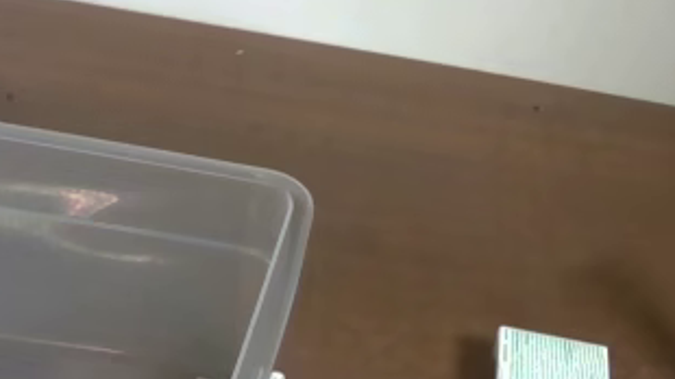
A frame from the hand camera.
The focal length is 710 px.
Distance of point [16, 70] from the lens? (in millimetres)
Approx. 510 millimetres

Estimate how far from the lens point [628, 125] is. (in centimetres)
Approx. 55.9 centimetres

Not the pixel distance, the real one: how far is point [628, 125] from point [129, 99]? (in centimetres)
Approx. 37.8 centimetres

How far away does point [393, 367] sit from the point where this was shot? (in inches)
Approx. 12.6 inches

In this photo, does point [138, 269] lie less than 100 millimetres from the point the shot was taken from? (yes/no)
No

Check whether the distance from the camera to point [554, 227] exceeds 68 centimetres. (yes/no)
No

